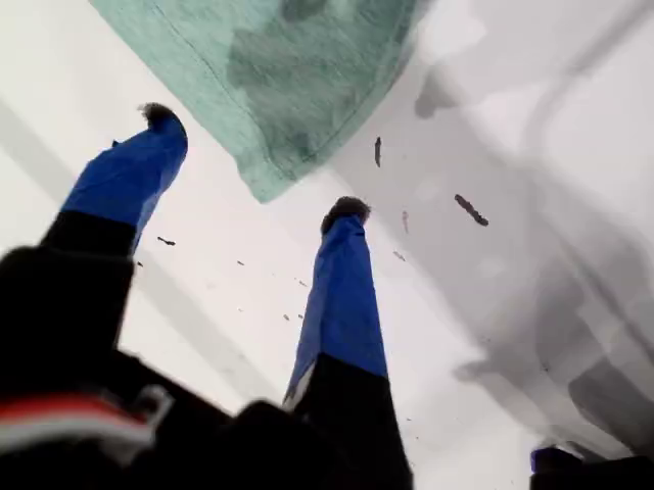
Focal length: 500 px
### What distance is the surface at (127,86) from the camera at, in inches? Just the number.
9.1

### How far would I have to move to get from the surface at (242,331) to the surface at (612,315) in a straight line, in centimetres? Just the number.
17.7

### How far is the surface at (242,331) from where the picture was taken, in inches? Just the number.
10.8

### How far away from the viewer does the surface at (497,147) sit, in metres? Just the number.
0.171

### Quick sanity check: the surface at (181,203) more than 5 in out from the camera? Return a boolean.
true

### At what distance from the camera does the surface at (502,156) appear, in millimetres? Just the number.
172

